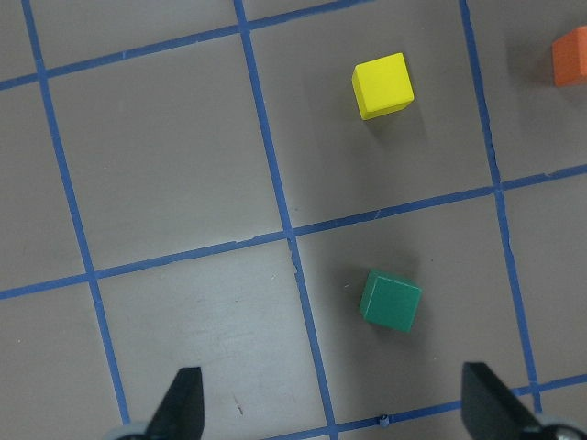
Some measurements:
1. Give me the range from the camera to pixel (x=36, y=385). Tell me briefly.
51.3 centimetres.
2. In this picture, how far from the camera is pixel (x=173, y=399)? Tell me briefly.
Looks like 12.3 centimetres.
3. Tell me how far into the scene pixel (x=431, y=170) sits, measured from the camera. Answer in a sentence.
That's 48.3 centimetres.
4. How far off is pixel (x=486, y=181) from pixel (x=36, y=385)? Tell me briefly.
Around 58.5 centimetres, point to point.
